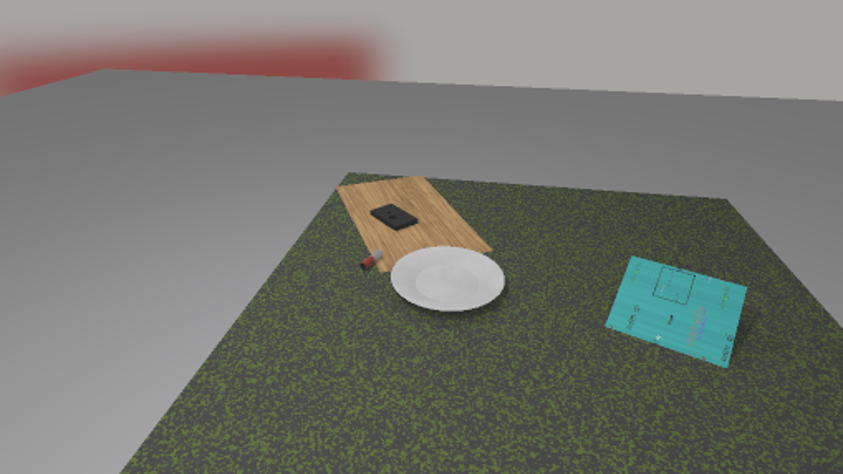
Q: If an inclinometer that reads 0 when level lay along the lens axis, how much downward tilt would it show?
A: ~30°
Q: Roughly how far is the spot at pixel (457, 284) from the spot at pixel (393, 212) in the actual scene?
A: ~26.0 cm
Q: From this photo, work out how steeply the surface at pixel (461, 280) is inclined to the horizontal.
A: ~0°
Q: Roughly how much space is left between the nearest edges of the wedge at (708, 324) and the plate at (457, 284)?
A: ~15.3 cm
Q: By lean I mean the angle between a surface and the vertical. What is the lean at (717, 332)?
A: ~63°
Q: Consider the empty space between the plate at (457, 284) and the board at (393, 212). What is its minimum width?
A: ~10.4 cm
